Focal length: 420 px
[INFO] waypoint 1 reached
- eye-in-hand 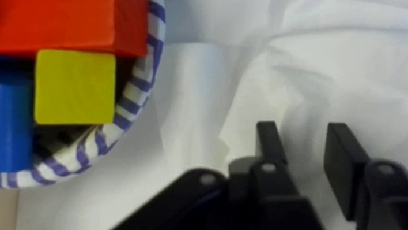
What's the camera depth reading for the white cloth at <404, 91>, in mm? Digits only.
178
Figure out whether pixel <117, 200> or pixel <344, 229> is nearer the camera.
pixel <344, 229>
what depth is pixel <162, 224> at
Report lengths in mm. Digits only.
102
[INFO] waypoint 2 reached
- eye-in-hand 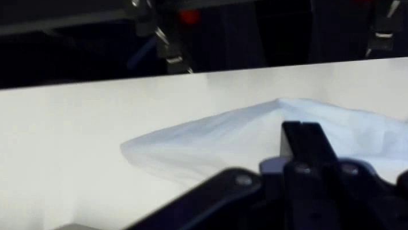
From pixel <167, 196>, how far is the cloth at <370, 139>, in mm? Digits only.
304
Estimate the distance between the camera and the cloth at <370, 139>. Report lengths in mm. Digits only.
202
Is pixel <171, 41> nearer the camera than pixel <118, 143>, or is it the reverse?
pixel <171, 41>
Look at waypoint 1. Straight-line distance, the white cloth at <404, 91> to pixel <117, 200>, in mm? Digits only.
154
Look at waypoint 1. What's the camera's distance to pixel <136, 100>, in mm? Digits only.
192
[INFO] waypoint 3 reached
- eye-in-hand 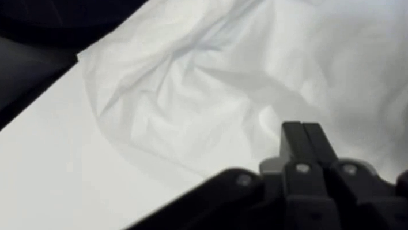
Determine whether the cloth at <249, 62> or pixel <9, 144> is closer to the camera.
cloth at <249, 62>
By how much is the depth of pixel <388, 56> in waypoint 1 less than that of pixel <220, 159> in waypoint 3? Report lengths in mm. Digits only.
47
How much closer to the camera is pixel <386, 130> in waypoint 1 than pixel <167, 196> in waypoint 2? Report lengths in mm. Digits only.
293
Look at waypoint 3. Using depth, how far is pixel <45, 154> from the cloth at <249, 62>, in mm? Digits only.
153
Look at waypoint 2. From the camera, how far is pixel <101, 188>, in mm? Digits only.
485
